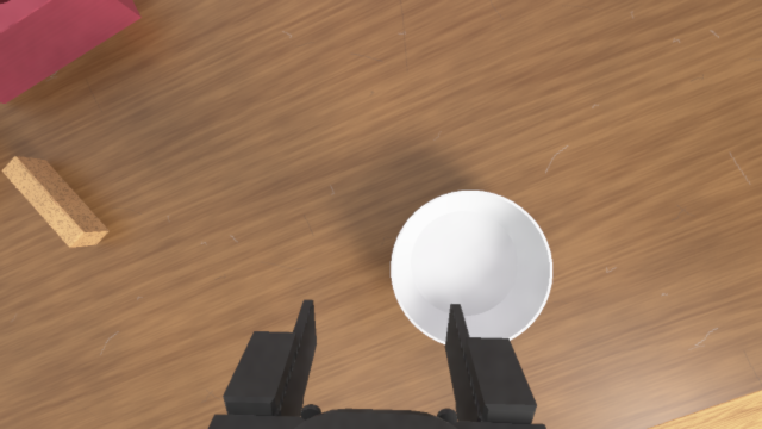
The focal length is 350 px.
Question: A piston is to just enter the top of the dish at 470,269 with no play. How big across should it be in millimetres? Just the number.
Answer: 79

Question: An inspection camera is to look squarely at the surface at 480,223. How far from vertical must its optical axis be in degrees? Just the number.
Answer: 0

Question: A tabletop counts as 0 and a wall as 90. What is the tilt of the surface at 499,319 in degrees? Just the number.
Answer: 60

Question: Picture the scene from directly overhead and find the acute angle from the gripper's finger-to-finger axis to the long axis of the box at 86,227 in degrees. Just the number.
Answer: 45

